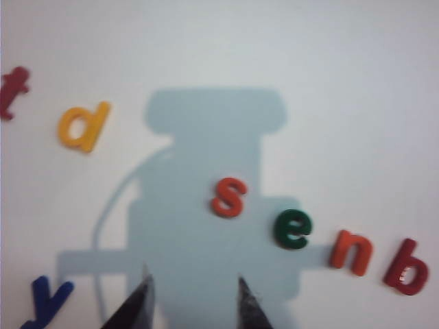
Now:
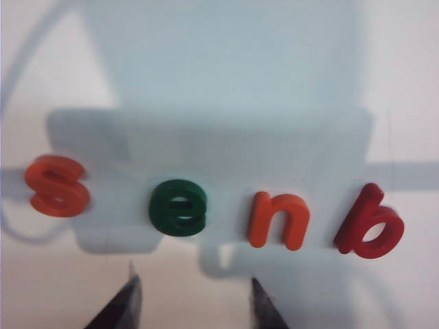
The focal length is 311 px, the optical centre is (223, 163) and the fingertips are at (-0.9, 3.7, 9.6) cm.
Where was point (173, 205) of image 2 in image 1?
[290, 227]
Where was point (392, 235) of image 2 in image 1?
[421, 277]
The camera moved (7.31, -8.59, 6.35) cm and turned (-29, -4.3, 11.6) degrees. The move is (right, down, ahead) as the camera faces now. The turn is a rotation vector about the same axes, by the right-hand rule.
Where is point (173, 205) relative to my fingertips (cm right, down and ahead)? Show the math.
In image 1: (290, 227)
Lens distortion: small
Without the rotation = (290, 227) rotated by (29, 4.3, -11.6) degrees = (314, 48)
Parallax in y = 48 - 205 = -157 px
Pixels from centre = 48 - 163 = -115 px
Depth = (focal length × move down - pixels from centre × move ahead) / parallax = (311 × (-8.59) - (-115) × 6.35) / (-157) = (-2671.49 - (-730.25)) / (-157) = -1941.24 / (-157) = 12.4 cm
Right of the camera = (x - centre x) × depth / focal length = (173 - 223) × 12.4 / 311 = -2.0 cm
Down from the camera = (y - centre y) × depth / focal length = (205 - 163) × 12.4 / 311 = 1.7 cm
Offset = (right, down, depth) - fingertips = (-2.0, 1.7, 12.4) - (-0.9, 3.7, 9.6) = (-1.1, -2.0, 2.8) cm
Between the fingers? no
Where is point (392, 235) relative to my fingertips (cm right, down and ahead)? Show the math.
In image 1: (421, 277)
Lens distortion: small
Without the rotation = (421, 277) rotated by (29, 4.3, -11.6) degrees = (454, 71)
Parallax in y = 71 - 235 = -164 px
Pixels from centre = 71 - 163 = -92 px
Depth = (focal length × move down - pixels from centre × move ahead) / parallax = (311 × (-8.59) - (-92) × 6.35) / (-164) = (-2671.49 - (-584.2)) / (-164) = -2087.29 / (-164) = 12.7 cm
Right of the camera = (x - centre x) × depth / focal length = (392 - 223) × 12.7 / 311 = 6.9 cm
Down from the camera = (y - centre y) × depth / focal length = (235 - 163) × 12.7 / 311 = 2.9 cm
Offset = (right, down, depth) - fingertips = (6.9, 2.9, 12.7) - (-0.9, 3.7, 9.6) = (7.8, -0.8, 3.1) cm
Between the fingers? no
